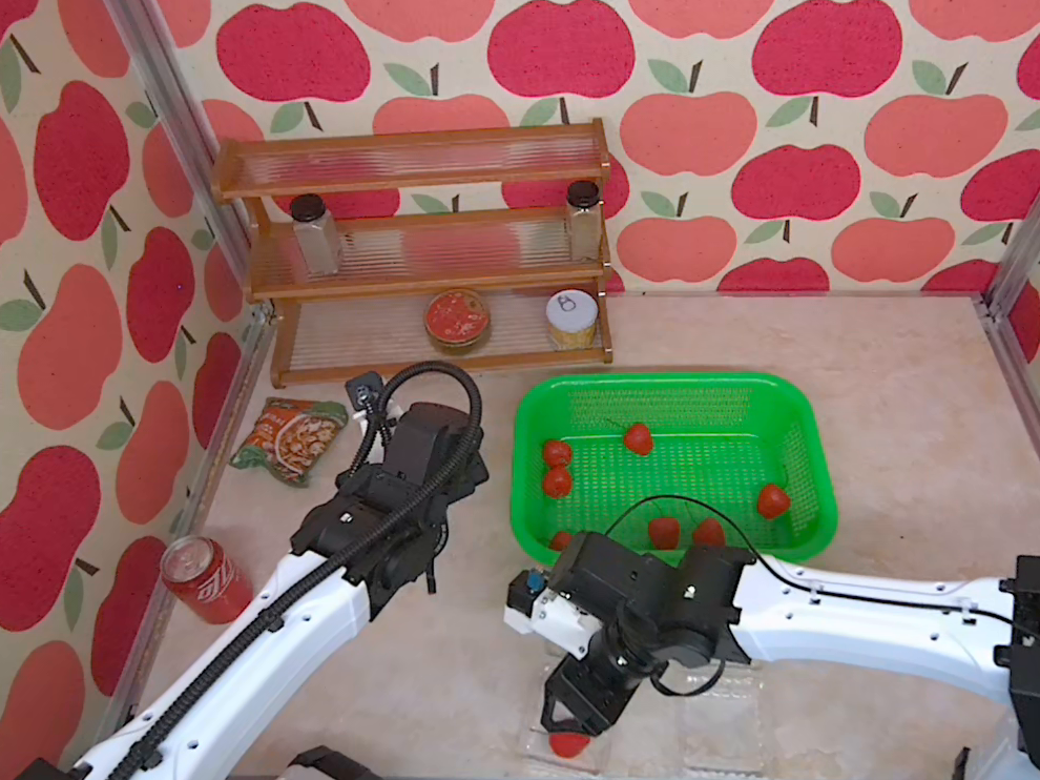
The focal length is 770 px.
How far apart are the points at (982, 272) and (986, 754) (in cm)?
84.3
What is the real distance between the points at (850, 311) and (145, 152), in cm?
101.9
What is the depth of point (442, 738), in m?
0.820
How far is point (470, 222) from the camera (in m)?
1.165
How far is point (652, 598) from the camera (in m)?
0.613
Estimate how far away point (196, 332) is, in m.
1.063
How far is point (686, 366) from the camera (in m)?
1.136
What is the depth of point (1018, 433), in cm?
107.5
